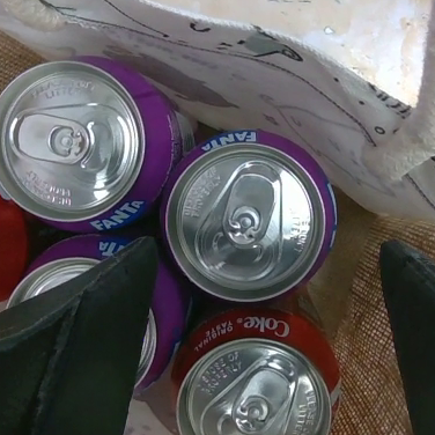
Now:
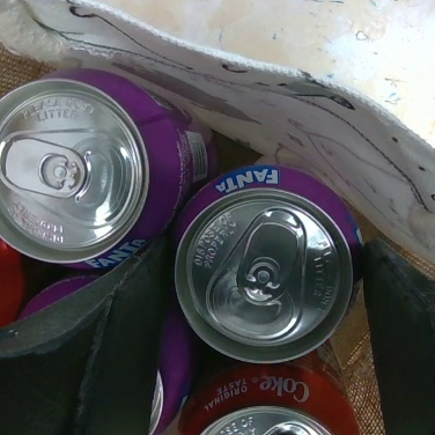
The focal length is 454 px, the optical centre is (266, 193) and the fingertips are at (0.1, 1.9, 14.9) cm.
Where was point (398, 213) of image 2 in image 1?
[358, 163]
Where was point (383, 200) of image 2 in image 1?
[346, 156]
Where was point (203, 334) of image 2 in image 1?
[193, 278]
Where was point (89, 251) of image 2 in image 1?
[93, 211]
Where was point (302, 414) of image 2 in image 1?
[284, 347]
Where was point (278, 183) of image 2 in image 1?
[256, 141]
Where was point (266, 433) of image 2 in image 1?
[252, 366]
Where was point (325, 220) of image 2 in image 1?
[299, 170]
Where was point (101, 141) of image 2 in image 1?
[102, 114]
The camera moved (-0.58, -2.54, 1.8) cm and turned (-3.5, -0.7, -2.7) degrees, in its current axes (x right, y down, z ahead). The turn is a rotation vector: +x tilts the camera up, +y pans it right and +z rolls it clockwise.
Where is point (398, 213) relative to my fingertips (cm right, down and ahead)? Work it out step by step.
Match in image 1: (358, 163)
Lens distortion: small
Corrected for the turn = (358, 163) rotated by (3.5, 0.7, 2.7) degrees = (366, 139)
Shift in y = 139 - 213 = -74 px
Pixels from centre = 139 - 193 = -54 px
Depth = (focal length · move down - pixels from centre · move ahead) / shift = (454 · (-2.54) - (-54) · 1.8) / (-74) = (-1153.16 - (-97.2)) / (-74) = -1055.96 / (-74) = 14.3 cm
Right of the camera = (x - centre x) · depth / focal length = (398 - 266) · 14.3 / 454 = 4.2 cm
Down from the camera = (y - centre y) · depth / focal length = (213 - 193) · 14.3 / 454 = 0.6 cm
Offset = (right, down, depth) - fingertips = (4.2, 0.6, 14.3) - (0.1, 1.9, 14.9) = (4.1, -1.3, -0.6) cm
Between the fingers? maybe
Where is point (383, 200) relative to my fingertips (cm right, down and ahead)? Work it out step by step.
Match in image 1: (346, 156)
Lens distortion: small
Corrected for the turn = (346, 156) rotated by (3.5, 0.7, 2.7) degrees = (355, 132)
Shift in y = 132 - 200 = -68 px
Pixels from centre = 132 - 193 = -61 px
Depth = (focal length · move down - pixels from centre · move ahead) / shift = (454 · (-2.54) - (-61) · 1.8) / (-68) = (-1153.16 - (-109.8)) / (-68) = -1043.36 / (-68) = 15.3 cm
Right of the camera = (x - centre x) · depth / focal length = (383 - 266) · 15.3 / 454 = 3.9 cm
Down from the camera = (y - centre y) · depth / focal length = (200 - 193) · 15.3 / 454 = 0.2 cm
Offset = (right, down, depth) - fingertips = (3.9, 0.2, 15.3) - (0.1, 1.9, 14.9) = (3.8, -1.7, 0.4) cm
Between the fingers? no
